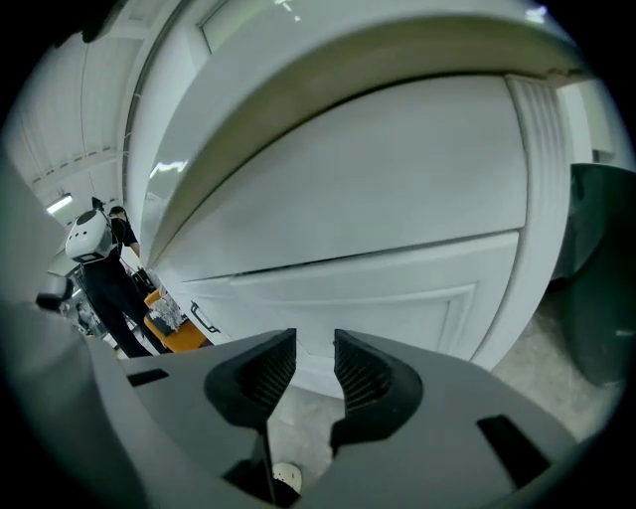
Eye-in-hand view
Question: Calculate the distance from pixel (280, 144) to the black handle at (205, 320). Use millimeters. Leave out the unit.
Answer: 546

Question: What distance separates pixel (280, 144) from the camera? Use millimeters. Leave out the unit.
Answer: 72

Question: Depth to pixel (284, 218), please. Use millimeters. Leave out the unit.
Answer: 100

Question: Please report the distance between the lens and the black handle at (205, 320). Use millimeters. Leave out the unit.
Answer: 402

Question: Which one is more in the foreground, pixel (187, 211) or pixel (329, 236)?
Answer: pixel (329, 236)

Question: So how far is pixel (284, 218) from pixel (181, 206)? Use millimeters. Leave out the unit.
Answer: 104

